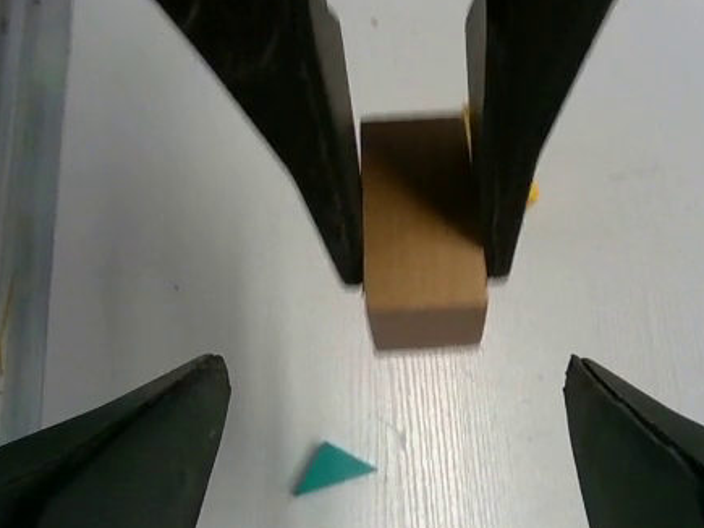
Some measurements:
Can you tell whether the plain tan wooden block at [424, 250] is broader than 5 cm?
1: No
2: Yes
1: No

Estimate the physical length of the plain tan wooden block at [424, 250] from the picture.
1: 2.9 cm
2: 5.4 cm
2: 5.4 cm

How far is the plain tan wooden block at [424, 250] from the teal triangle at [330, 465]?
1: 25.8 cm
2: 38.1 cm
3: 17.4 cm
1: 25.8 cm

